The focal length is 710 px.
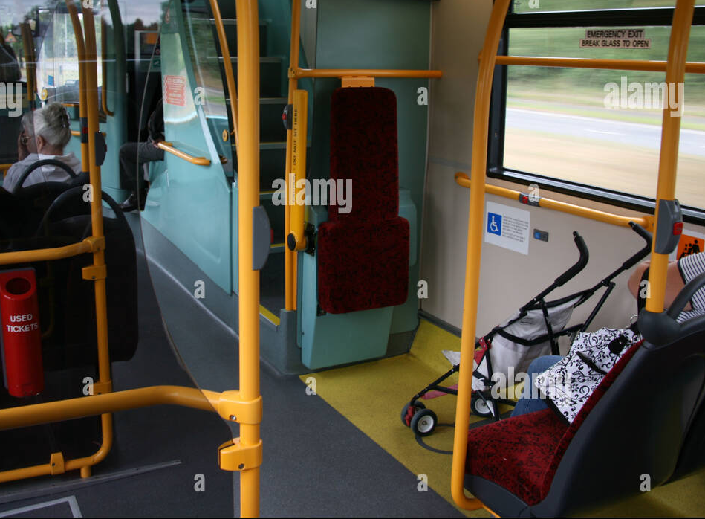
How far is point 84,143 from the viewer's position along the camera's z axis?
198cm

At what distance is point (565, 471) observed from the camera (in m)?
2.54

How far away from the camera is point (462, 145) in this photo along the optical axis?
16.0 ft

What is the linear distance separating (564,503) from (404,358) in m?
2.56

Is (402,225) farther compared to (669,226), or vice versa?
(402,225)

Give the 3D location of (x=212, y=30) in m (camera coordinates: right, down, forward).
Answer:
(-0.94, -1.53, 4.65)

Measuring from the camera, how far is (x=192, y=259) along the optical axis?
17.3ft

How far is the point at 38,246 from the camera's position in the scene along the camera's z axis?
207cm

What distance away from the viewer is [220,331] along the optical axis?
199 inches

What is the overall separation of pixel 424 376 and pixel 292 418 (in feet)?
3.43

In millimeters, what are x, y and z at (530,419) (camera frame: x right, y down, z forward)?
(765, 688, 3143)

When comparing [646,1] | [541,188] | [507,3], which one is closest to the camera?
[507,3]

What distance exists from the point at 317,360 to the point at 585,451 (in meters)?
2.43

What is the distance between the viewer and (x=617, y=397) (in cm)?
238

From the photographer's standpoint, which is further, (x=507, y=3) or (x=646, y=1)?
(x=646, y=1)

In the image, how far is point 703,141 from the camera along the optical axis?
3.66m

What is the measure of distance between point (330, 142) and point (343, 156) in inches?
4.6

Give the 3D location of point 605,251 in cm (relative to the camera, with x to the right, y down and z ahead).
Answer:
(141, -5, 406)

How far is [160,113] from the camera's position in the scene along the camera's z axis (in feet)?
6.60

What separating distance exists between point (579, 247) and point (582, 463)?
1.52 meters

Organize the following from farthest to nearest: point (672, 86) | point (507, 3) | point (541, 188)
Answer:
point (541, 188)
point (507, 3)
point (672, 86)

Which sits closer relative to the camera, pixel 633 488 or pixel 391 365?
pixel 633 488

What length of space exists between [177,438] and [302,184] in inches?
87.5
